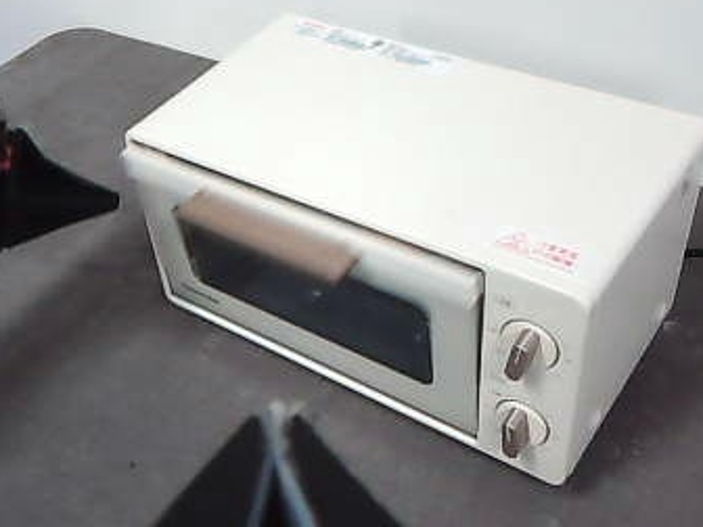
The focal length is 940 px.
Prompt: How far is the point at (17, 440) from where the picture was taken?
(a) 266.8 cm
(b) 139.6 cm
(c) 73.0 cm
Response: (c)

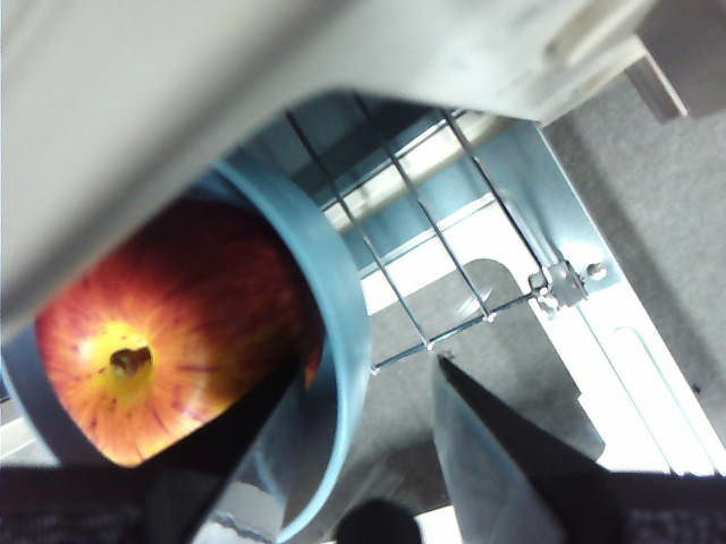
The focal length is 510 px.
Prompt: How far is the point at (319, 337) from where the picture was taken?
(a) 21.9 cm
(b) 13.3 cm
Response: (b)

